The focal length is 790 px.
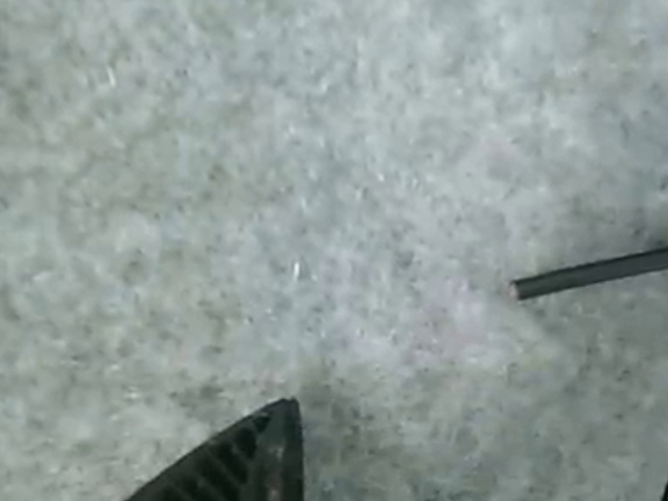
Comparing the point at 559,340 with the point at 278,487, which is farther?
the point at 559,340

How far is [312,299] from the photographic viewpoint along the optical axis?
0.417 ft

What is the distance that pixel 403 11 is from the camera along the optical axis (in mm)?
124

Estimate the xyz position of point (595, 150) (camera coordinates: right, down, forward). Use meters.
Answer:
(0.043, -0.016, 0.130)

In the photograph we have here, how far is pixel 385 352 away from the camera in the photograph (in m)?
0.129

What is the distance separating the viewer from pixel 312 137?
0.124m

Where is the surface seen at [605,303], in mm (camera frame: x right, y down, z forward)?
(46, 9, 133)

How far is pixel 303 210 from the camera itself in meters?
0.125

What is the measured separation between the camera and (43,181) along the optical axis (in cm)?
12.0

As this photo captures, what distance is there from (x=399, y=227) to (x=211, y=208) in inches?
1.17

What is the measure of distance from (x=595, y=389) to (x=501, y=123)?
0.049 m

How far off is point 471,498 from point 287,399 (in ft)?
0.123

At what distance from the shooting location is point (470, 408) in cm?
13.2

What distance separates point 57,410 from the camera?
124mm

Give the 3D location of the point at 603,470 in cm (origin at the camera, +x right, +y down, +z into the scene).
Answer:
(4.8, 3.9, 13.7)

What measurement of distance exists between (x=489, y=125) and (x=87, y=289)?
0.068m

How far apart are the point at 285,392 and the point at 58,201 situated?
4.5cm

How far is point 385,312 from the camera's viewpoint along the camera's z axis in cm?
12.9

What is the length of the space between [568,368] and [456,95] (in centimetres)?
5.0
